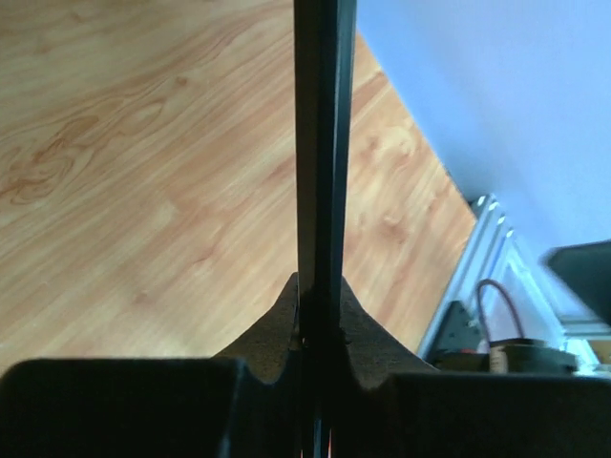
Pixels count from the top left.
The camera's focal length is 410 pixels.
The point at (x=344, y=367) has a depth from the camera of 72 millimeters.
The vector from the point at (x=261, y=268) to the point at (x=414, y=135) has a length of 309 millimeters.
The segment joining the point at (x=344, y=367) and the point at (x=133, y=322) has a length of 255 millimeters.
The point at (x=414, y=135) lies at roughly 549 millimeters from the camera.
